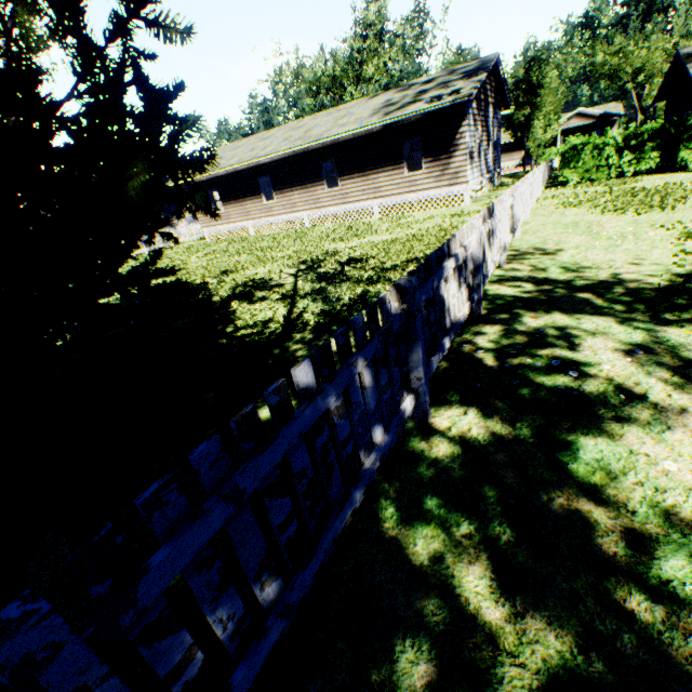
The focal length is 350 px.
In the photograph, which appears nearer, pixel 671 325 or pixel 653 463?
pixel 653 463

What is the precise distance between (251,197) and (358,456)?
2408 centimetres

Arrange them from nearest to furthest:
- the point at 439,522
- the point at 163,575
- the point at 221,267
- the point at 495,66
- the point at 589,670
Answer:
1. the point at 163,575
2. the point at 589,670
3. the point at 439,522
4. the point at 221,267
5. the point at 495,66

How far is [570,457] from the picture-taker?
2.68 m

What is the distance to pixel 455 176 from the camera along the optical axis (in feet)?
55.3

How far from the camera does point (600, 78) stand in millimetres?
31547

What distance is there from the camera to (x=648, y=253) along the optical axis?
6.36 metres

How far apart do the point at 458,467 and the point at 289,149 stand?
20568 mm

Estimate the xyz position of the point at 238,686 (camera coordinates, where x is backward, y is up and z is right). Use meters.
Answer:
(-1.46, -1.44, -0.45)

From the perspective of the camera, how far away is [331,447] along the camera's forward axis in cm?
204

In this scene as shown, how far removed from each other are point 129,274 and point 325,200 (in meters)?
20.0

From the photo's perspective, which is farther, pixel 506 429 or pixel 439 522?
pixel 506 429

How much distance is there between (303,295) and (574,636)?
24.5 ft

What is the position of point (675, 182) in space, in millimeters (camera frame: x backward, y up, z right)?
(-12242, 5796, 11649)

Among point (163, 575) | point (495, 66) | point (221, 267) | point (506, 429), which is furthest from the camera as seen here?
point (495, 66)

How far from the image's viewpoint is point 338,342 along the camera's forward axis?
2.04 m

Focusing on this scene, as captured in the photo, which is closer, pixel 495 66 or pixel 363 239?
pixel 363 239

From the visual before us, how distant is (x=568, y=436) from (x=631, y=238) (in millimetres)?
6881

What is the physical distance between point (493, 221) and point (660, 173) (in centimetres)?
1456

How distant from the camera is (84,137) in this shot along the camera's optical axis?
1.54 meters

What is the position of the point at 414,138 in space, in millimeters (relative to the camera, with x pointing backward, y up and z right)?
(-16969, 10155, 3367)

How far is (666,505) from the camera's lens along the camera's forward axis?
221 centimetres

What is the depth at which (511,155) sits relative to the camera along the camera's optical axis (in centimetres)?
6241
